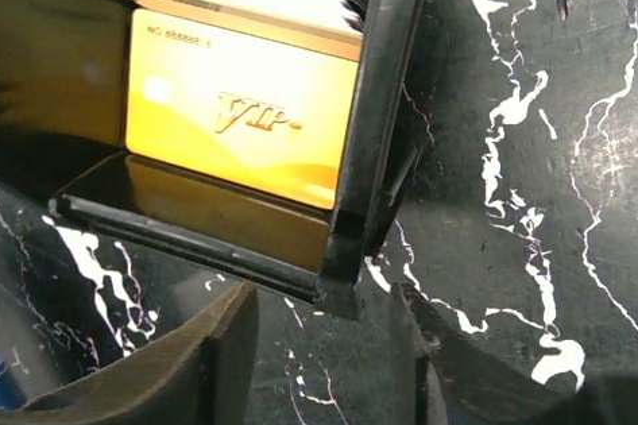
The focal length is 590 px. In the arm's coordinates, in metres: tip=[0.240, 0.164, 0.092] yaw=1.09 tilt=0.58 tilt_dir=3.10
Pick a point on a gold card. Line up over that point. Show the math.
Gold card: at (240, 96)
Spot straight below the gripper: (321, 294)
Gap right in the image ≈ -0.051 m
Gap up in the image ≈ 0.040 m
Image right, in the arm's axes = (cos(yaw), sin(yaw)) = (cos(1.09), sin(1.09)) = (0.462, 0.887)
Image up, in the arm's axes = (-sin(yaw), cos(yaw)) = (-0.887, 0.462)
Move = gap right · image right + gap up · image up = -0.051 · (0.462, 0.887) + 0.040 · (-0.887, 0.462) = (-0.059, -0.027) m
Goal = tip + move = (0.240, 0.164) + (-0.059, -0.027) = (0.181, 0.137) m
Length of the move = √((-0.059)² + (-0.027)²) = 0.065 m
Lined up already (within 0.02 m)? 0.065 ≥ 0.02, so no
